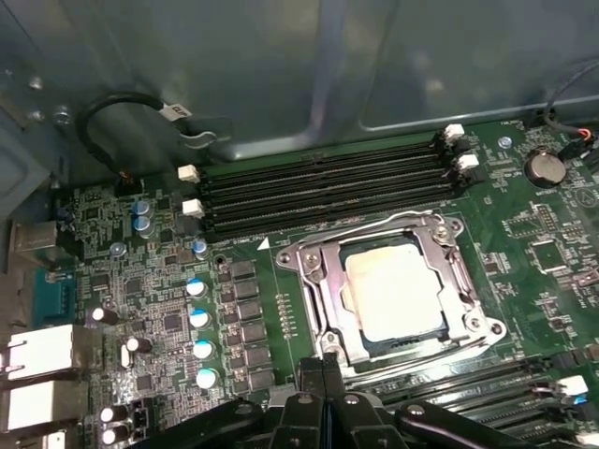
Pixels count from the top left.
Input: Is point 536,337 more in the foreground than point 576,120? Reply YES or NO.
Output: YES
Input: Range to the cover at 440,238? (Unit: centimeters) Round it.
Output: 19cm
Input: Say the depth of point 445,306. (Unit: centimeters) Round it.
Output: 18cm
